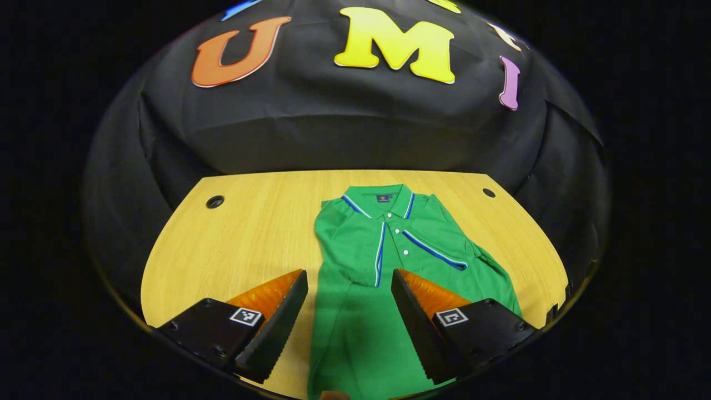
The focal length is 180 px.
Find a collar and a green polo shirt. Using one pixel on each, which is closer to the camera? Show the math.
Collar: pixel (401, 207), depth ≈ 37.5 cm
Green polo shirt: pixel (389, 229), depth ≈ 32.2 cm
Depths: 32.2 < 37.5
Answer: green polo shirt
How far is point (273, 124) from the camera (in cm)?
38.7
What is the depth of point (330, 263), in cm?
24.7
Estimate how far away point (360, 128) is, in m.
0.432
